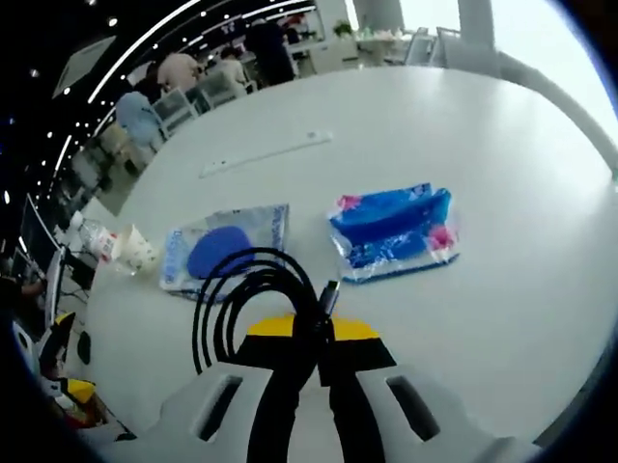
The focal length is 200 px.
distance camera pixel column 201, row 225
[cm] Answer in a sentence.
In camera coordinates, pixel column 201, row 225 has a depth of 28.4 cm.
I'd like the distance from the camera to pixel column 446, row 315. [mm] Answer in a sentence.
The distance from the camera to pixel column 446, row 315 is 151 mm.
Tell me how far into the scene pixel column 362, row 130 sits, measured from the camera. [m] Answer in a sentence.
In camera coordinates, pixel column 362, row 130 has a depth of 0.348 m.
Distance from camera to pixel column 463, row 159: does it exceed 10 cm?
Yes
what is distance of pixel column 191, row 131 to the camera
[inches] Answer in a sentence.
Measured from the camera, pixel column 191, row 131 is 26.3 in away.
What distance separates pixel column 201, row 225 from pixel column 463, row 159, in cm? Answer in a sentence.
Pixel column 201, row 225 and pixel column 463, row 159 are 43.3 cm apart.
